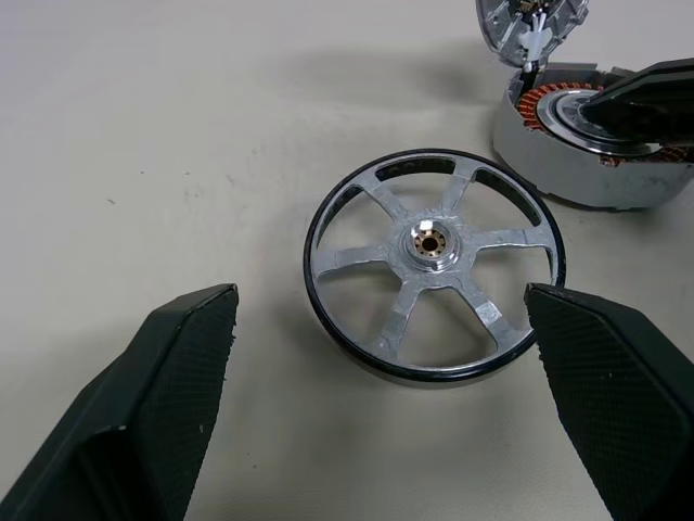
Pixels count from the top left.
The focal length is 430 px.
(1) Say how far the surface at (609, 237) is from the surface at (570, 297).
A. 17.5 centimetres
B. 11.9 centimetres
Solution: B.
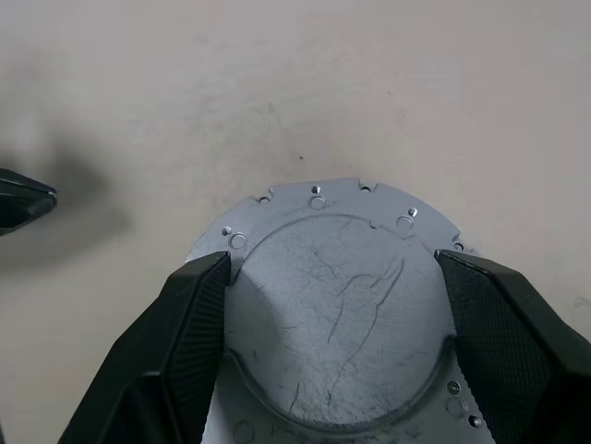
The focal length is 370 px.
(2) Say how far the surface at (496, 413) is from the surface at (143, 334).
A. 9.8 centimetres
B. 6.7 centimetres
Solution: B.
